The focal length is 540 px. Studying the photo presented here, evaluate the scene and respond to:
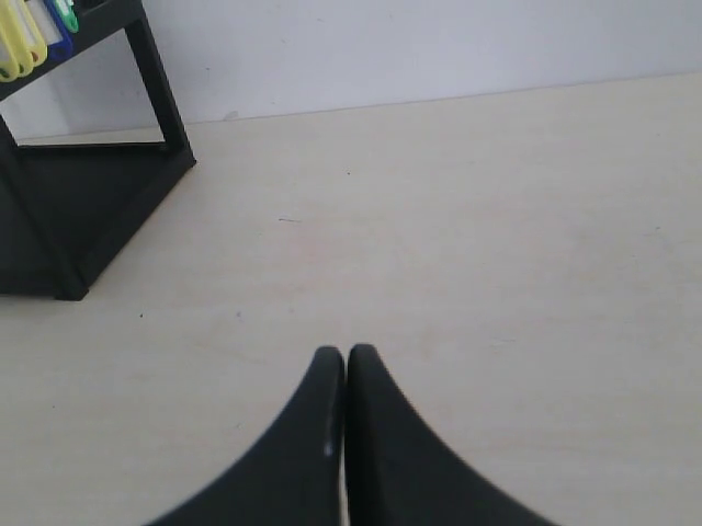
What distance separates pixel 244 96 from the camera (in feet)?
2.227

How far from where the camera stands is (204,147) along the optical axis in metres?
0.644

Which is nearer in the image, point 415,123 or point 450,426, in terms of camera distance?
point 450,426

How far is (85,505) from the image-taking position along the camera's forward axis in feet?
0.953

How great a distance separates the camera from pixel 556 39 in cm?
61.0

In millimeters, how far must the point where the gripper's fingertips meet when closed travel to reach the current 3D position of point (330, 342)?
243

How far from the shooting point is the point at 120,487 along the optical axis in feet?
0.973

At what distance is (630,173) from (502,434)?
0.294 metres

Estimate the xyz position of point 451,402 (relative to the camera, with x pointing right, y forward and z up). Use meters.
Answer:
(0.058, 0.310, -0.093)

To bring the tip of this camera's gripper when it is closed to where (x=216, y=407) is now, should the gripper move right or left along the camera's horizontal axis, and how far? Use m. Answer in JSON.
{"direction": "left", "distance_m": 0.080}

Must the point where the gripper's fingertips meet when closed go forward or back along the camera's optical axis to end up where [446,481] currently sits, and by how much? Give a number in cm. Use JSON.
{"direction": "back", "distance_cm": 5.2}

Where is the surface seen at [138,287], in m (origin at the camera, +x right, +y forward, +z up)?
(-0.170, 0.439, -0.038)

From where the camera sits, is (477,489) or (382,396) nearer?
(477,489)

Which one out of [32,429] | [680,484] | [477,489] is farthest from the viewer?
[32,429]

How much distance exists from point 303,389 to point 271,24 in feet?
1.961

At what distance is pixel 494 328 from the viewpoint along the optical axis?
0.351 meters

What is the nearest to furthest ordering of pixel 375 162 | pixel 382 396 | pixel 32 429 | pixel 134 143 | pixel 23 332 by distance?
1. pixel 382 396
2. pixel 32 429
3. pixel 23 332
4. pixel 375 162
5. pixel 134 143

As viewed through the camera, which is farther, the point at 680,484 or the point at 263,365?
the point at 263,365

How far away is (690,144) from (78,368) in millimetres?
542

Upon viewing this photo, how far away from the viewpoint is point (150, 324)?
1.310 ft

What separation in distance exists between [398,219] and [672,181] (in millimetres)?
229

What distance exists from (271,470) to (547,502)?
235 mm

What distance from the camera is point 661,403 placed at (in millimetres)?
291

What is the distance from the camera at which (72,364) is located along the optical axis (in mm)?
378

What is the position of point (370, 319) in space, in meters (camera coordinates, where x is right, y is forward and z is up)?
(0.014, 0.373, -0.055)

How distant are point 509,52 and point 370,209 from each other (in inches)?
11.20

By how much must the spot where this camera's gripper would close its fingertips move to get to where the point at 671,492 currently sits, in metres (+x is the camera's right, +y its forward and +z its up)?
(0.151, 0.134, -0.086)
